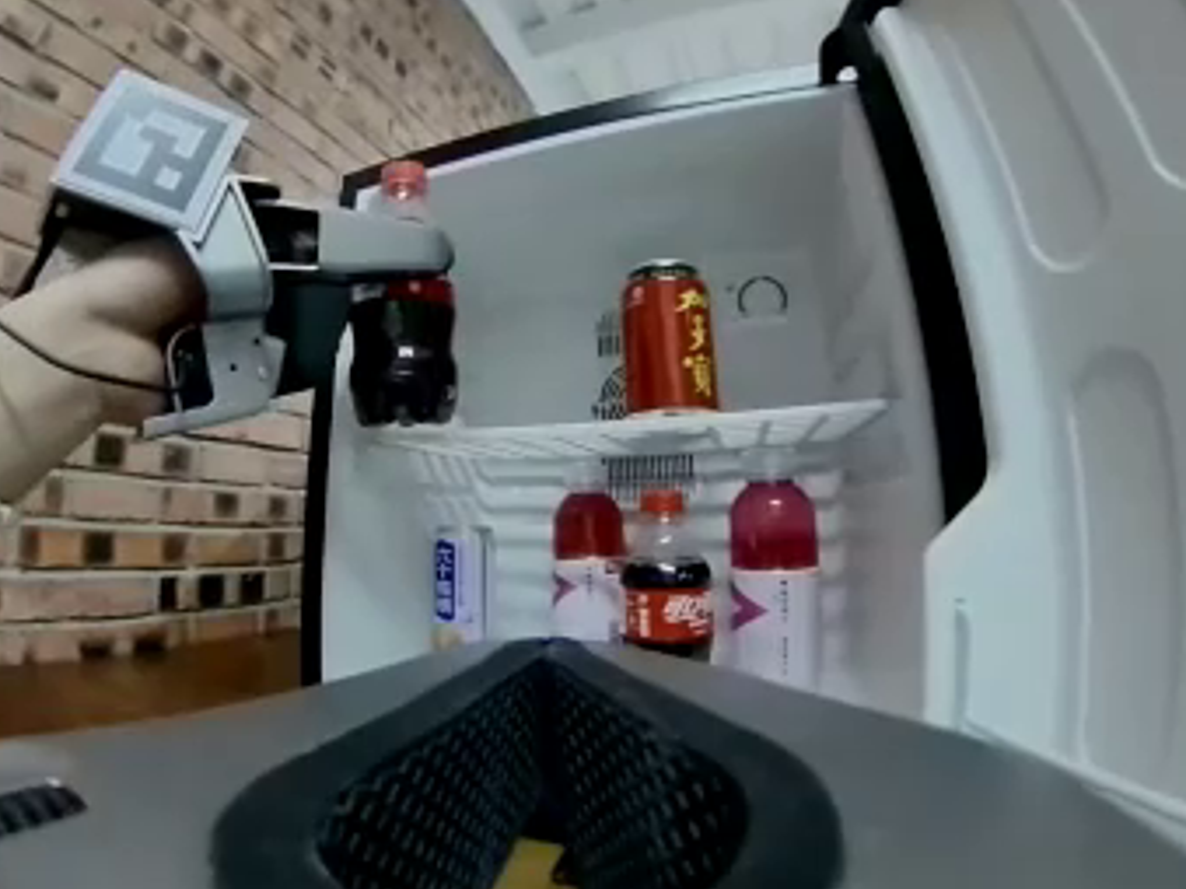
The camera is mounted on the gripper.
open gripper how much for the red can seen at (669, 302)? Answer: 2.4 inches.
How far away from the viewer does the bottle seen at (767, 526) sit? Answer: 13.8 inches.
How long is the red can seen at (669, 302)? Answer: 4.2 inches.
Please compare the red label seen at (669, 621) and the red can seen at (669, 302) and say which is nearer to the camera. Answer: The red label.
